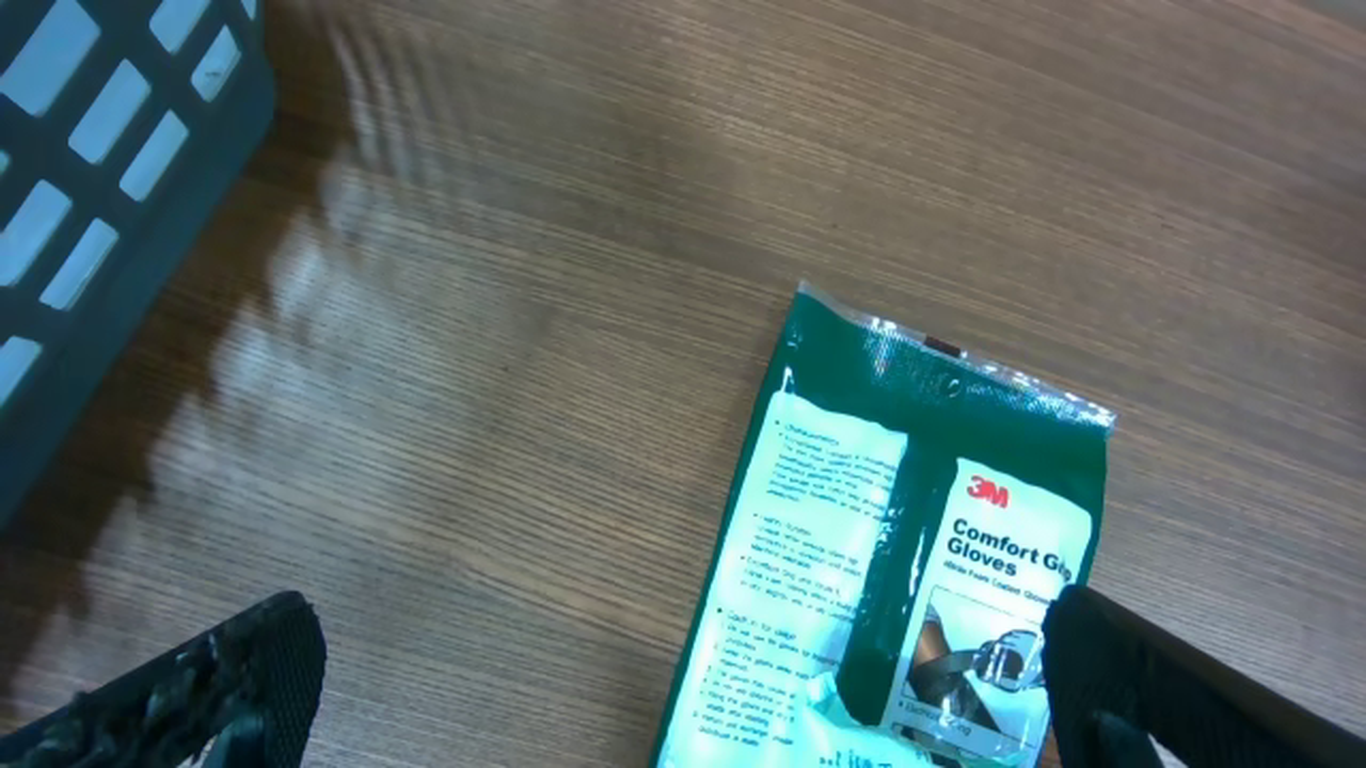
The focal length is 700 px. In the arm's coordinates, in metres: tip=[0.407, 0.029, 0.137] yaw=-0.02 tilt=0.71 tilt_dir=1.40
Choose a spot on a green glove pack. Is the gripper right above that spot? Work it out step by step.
Green glove pack: pixel (908, 540)
Spot straight below the gripper: (627, 585)
Offset right in the picture ≈ 0.096 m
Offset up in the picture ≈ 0.015 m
Picture right, in the arm's axes = (cos(yaw), sin(yaw)) = (cos(-0.02), sin(-0.02)) = (1.000, -0.020)
Picture up, in the arm's axes = (-sin(yaw), cos(yaw)) = (0.020, 1.000)
Move = offset right * picture right + offset up * picture up = 0.096 * (1.000, -0.020) + 0.015 * (0.020, 1.000) = (0.096, 0.013) m
New position = tip + move = (0.407, 0.029) + (0.096, 0.013) = (0.503, 0.042) m
Distance to move = sqrt(0.096^2 + 0.013^2) = 0.097 m
Lined up (within 0.02 m)? 0.097 >= 0.02, so no
